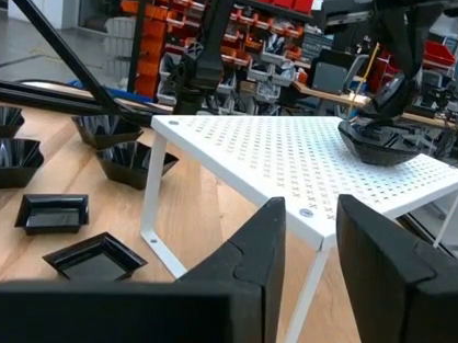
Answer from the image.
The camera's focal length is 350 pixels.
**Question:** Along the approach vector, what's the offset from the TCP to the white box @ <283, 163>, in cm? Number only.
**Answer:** 19.3

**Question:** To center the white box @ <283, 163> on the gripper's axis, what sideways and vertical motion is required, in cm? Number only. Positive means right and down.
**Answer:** [-0.2, 6.8]

